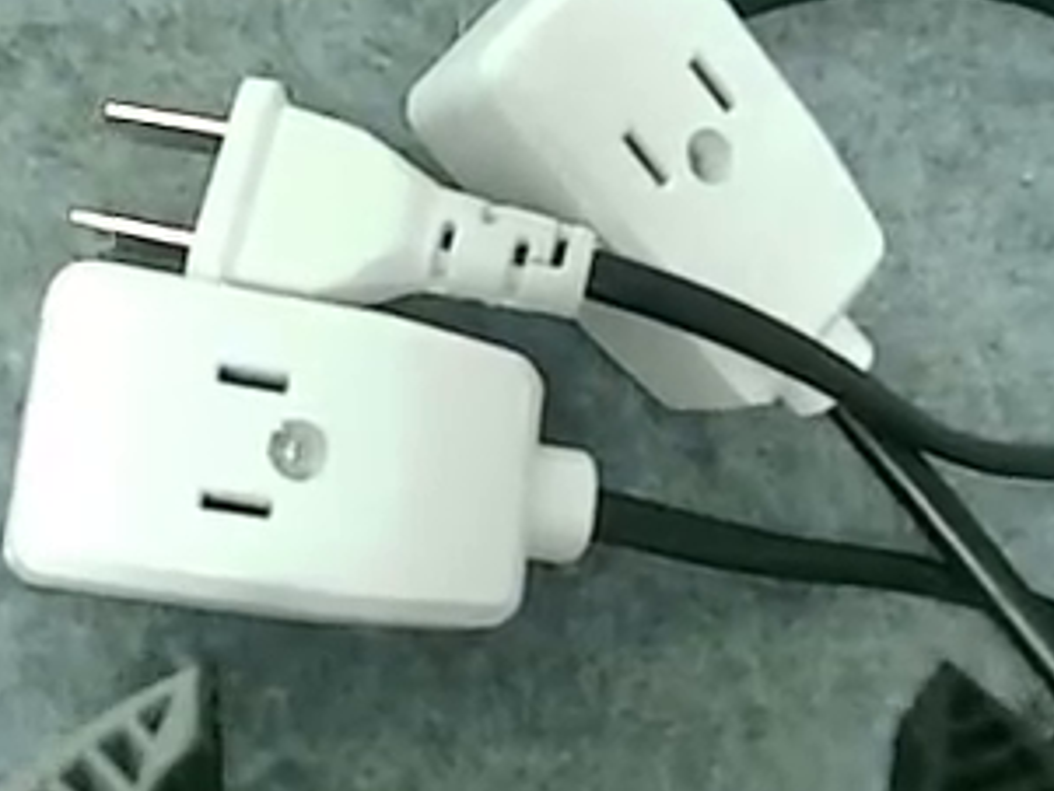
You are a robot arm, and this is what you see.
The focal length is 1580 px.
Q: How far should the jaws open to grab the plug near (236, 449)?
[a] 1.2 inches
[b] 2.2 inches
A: a
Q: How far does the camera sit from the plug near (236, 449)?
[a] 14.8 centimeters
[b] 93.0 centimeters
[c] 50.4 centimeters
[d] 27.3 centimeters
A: a
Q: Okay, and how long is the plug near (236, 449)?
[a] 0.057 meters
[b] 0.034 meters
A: a
